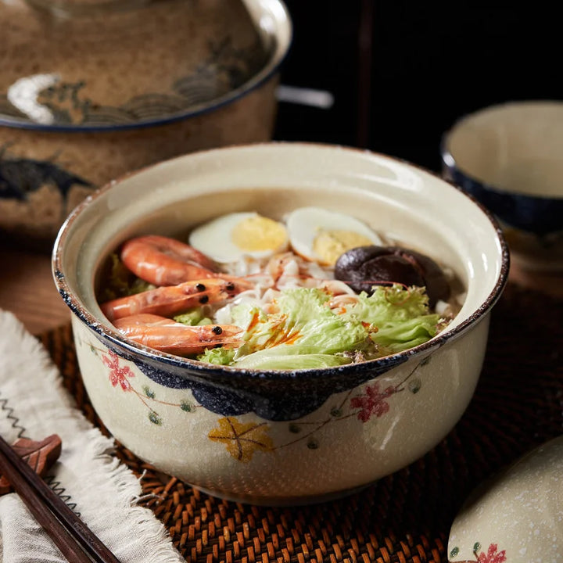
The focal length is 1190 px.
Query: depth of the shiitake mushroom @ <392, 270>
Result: 0.599 meters
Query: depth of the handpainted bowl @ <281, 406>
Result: 0.498 meters
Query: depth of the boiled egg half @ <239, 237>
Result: 0.654 meters
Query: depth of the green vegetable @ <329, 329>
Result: 0.533 meters
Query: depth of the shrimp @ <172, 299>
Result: 0.597 meters
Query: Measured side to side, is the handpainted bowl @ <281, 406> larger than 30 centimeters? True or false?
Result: False
